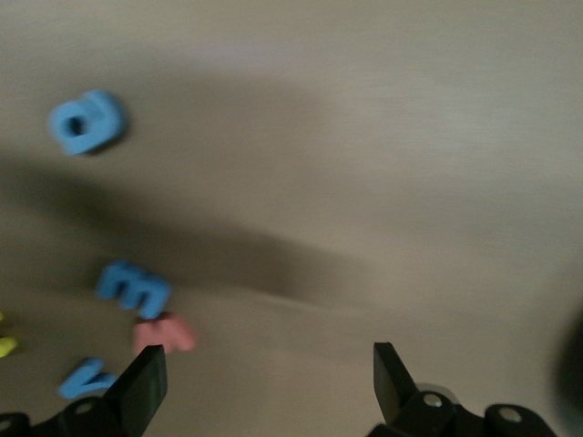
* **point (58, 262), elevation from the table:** 0.0 inches
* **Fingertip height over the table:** 1.9 inches
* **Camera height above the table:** 7.4 inches
